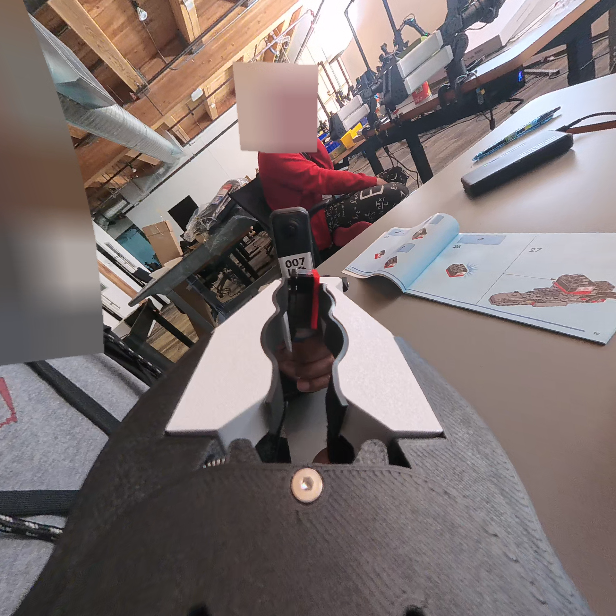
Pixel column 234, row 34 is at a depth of 438.2 cm.
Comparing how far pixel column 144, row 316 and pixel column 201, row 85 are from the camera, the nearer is pixel column 144, row 316.
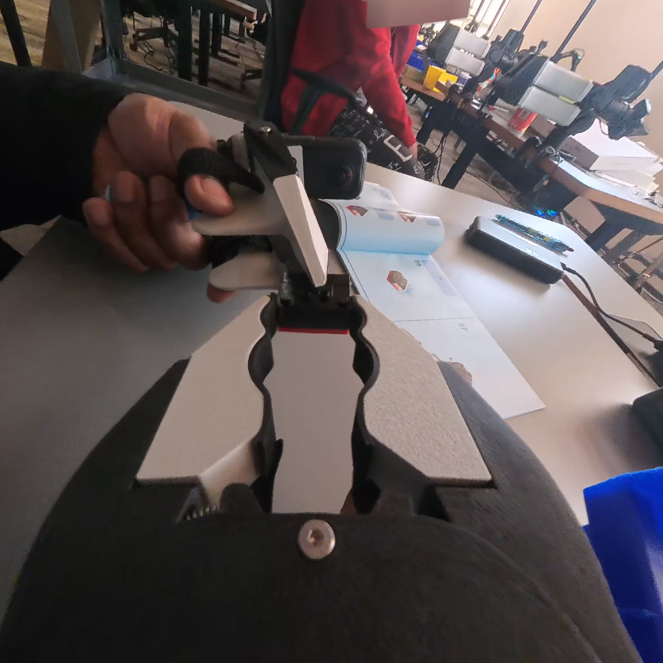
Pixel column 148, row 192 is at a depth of 17.9 cm.
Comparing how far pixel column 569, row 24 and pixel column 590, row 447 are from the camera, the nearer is pixel column 590, row 447.
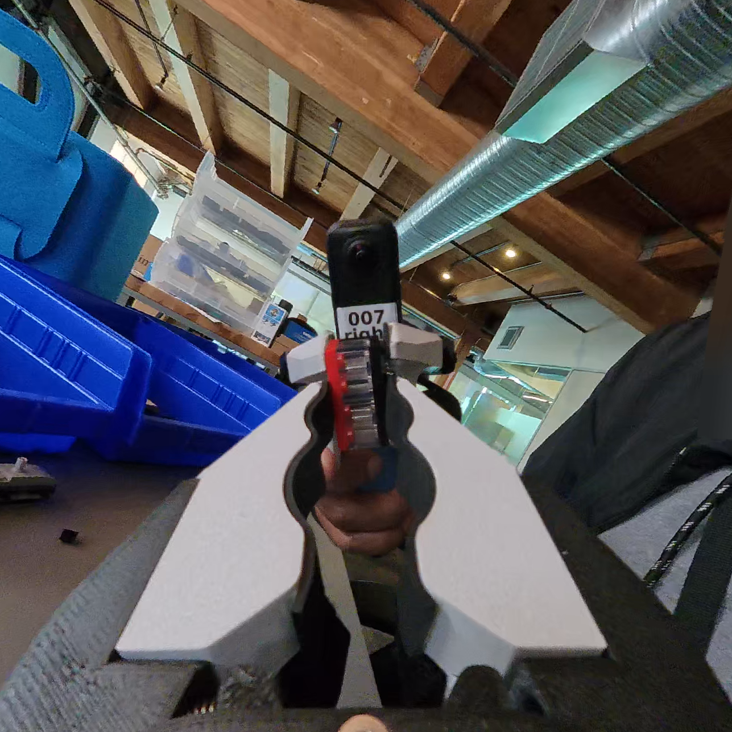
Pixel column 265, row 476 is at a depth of 9.2 cm.
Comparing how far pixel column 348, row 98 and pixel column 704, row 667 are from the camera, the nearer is pixel column 704, row 667.
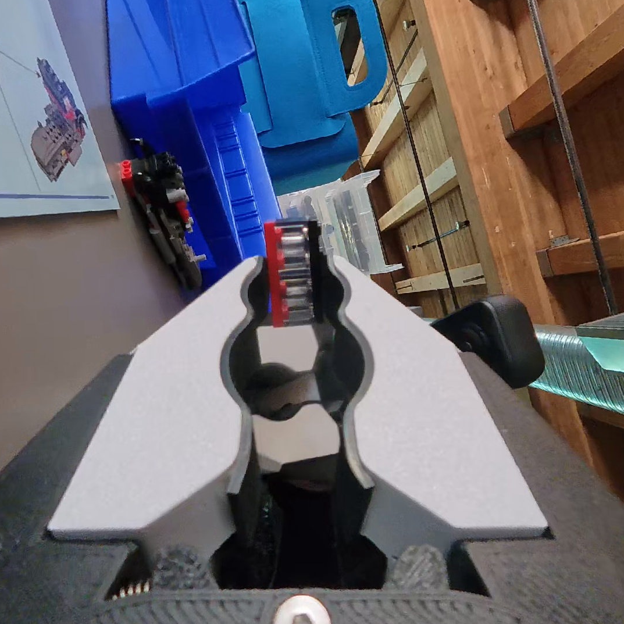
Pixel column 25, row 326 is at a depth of 13.4 cm.
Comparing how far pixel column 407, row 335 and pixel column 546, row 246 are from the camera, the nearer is pixel column 407, row 335.
